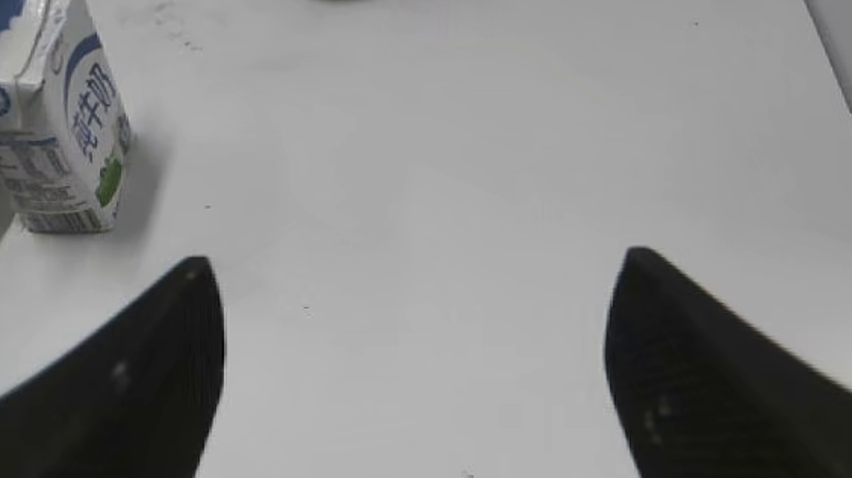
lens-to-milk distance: 0.301 m
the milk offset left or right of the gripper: left 0.146 m
